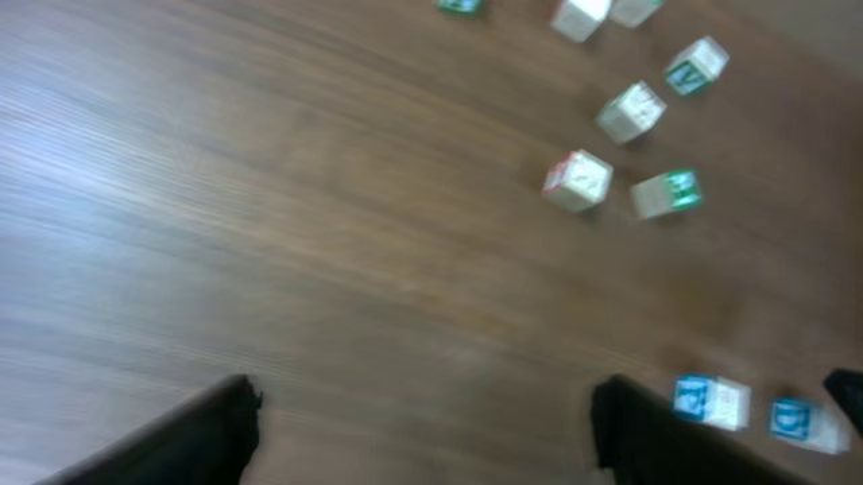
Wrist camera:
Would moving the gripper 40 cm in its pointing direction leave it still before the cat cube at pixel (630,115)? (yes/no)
No
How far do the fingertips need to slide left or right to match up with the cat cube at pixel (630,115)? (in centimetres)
Approximately 15.3 cm right.
